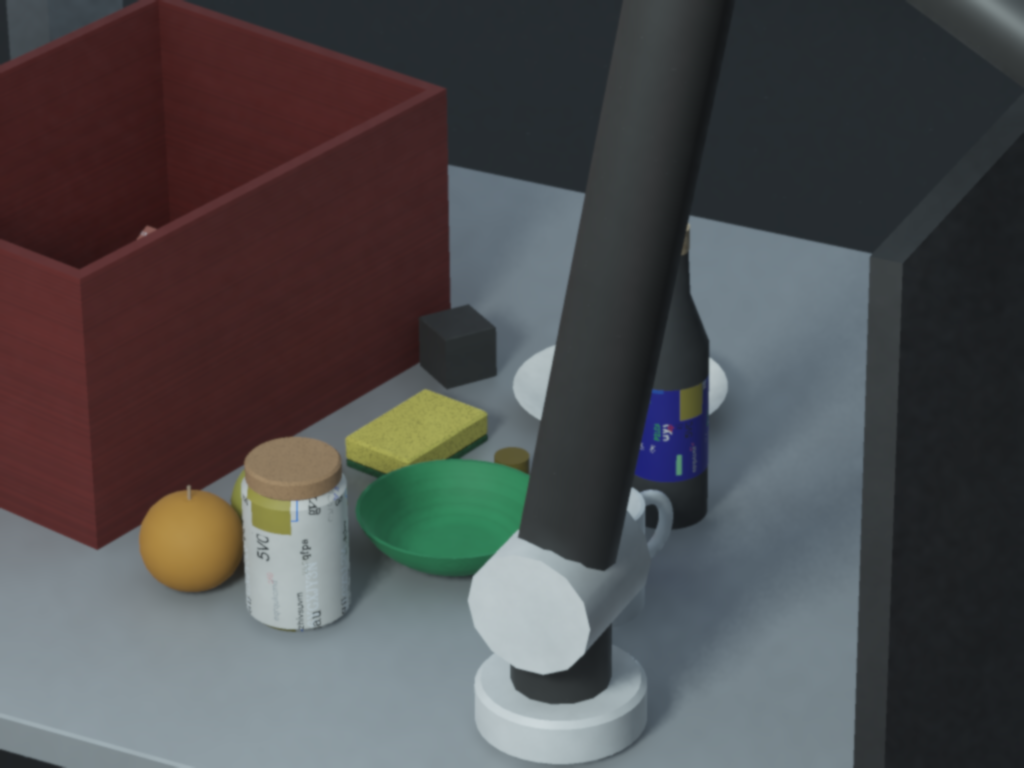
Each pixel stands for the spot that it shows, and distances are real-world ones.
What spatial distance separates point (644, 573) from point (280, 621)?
0.284 meters

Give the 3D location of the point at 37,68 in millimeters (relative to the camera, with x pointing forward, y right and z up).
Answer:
(3359, -368, 245)

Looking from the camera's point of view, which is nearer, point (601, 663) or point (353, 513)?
point (601, 663)

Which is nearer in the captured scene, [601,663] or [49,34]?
[601,663]

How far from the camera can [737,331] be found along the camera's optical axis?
11.196 feet

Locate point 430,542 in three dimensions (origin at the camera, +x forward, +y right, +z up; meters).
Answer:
(3.124, -0.059, -0.114)

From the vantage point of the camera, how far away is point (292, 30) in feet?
17.919

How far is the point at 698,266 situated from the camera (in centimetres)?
351.2

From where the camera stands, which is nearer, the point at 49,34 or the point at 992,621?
the point at 992,621

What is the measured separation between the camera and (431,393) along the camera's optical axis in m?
3.276

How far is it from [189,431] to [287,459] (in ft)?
0.635

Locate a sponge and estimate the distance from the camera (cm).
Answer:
(417, 434), 322.0 cm

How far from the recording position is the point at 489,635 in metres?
2.855

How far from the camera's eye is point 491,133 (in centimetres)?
519.0

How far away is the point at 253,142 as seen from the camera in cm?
344.0

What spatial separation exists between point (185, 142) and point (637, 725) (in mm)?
812

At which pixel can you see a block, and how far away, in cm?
(457, 346), 332.0 cm

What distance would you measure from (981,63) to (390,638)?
2.493m

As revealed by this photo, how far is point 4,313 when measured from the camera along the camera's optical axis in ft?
10.140
